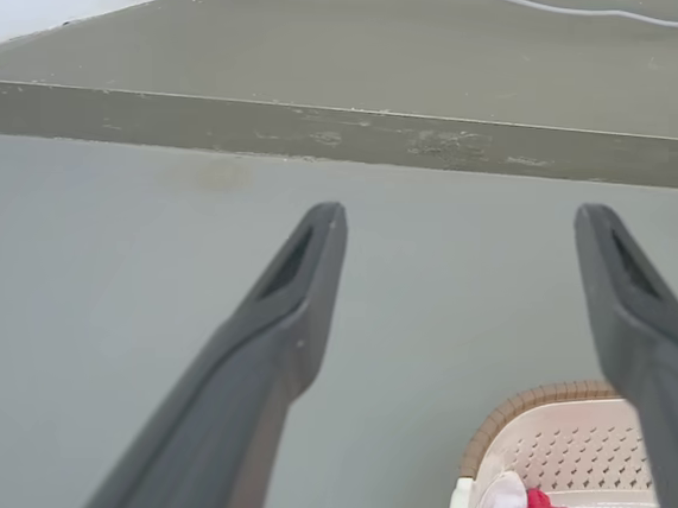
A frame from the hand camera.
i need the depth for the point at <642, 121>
Around 58.2 cm
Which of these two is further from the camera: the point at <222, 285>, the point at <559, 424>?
The point at <222, 285>
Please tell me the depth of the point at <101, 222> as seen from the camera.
Around 64.1 cm
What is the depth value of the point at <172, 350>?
Around 54.8 cm
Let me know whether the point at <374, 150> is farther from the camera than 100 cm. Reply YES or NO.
NO
